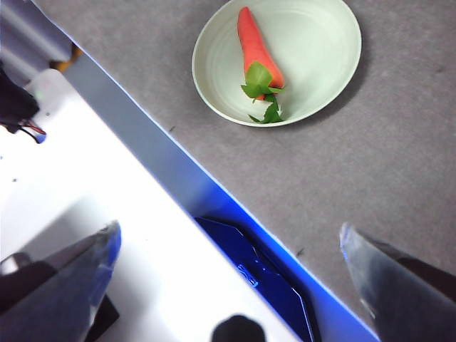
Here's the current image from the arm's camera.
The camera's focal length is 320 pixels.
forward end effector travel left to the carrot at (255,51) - 29 cm
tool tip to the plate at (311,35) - 34 cm
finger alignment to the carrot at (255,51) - right 3 cm, then up 7 cm
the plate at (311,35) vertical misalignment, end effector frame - up 8 cm
